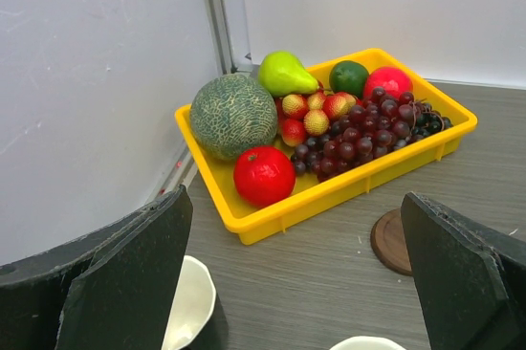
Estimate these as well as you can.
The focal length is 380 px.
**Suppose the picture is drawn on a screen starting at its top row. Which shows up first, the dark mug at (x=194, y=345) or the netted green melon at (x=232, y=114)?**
The netted green melon

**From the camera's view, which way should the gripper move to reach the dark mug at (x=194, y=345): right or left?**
Left

